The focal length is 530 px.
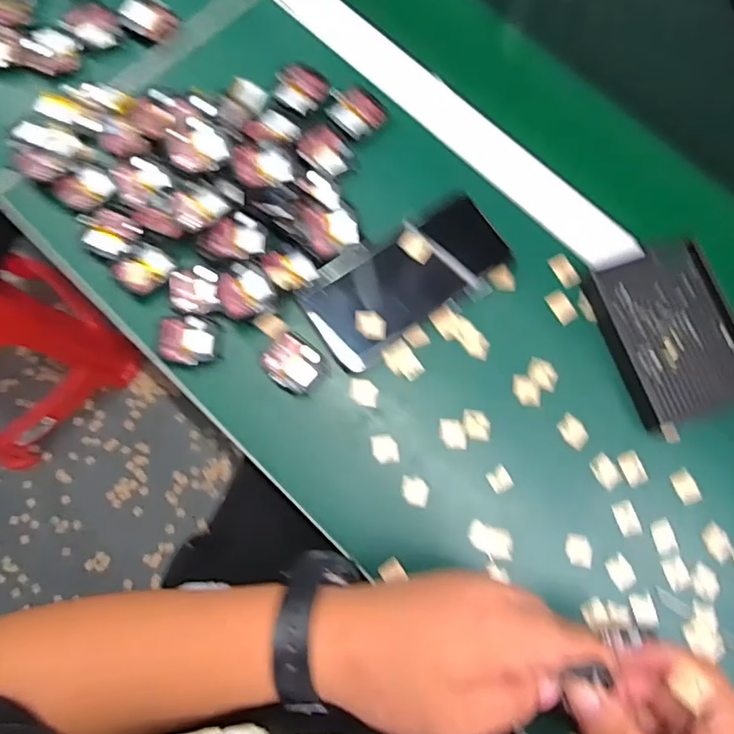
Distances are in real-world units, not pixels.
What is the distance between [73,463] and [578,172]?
1.093m

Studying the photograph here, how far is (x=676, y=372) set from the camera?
1.281 feet

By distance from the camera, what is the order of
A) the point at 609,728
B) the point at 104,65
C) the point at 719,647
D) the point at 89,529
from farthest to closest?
the point at 89,529, the point at 104,65, the point at 719,647, the point at 609,728

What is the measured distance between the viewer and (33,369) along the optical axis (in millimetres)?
1139

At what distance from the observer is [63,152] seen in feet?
1.491

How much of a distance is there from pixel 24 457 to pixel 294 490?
3.082ft

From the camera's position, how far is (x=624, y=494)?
38.2cm

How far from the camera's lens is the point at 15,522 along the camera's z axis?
1106mm

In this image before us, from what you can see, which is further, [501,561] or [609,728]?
[501,561]

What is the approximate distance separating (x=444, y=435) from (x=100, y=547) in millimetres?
959

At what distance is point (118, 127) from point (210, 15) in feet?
0.487

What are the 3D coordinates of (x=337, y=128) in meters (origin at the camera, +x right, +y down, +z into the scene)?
(-0.024, -0.201, 0.457)

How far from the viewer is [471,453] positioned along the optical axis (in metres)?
0.396

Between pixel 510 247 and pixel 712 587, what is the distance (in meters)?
0.293

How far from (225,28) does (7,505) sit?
103.6 cm

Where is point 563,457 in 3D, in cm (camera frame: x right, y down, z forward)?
(14.9, 6.9, 39.2)

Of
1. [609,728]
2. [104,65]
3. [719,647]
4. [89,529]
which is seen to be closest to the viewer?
[609,728]

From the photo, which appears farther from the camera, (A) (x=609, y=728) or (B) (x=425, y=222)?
(B) (x=425, y=222)

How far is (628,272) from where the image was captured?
15.89 inches

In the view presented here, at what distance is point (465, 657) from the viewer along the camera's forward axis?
0.792 ft

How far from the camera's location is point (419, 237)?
0.424m

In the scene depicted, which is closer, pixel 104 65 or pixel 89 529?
pixel 104 65

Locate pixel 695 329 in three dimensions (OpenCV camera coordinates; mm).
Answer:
(254, -29, 397)
